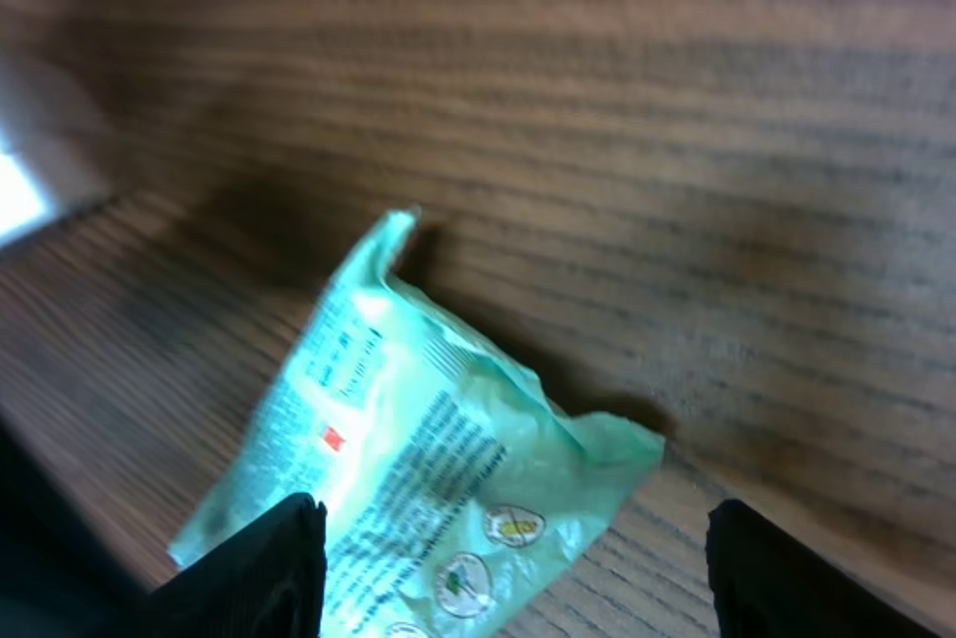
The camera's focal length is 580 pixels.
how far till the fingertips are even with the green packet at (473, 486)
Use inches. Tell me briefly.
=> The green packet: 0.7 inches.
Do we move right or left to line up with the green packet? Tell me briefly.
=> Left, judging by the image.
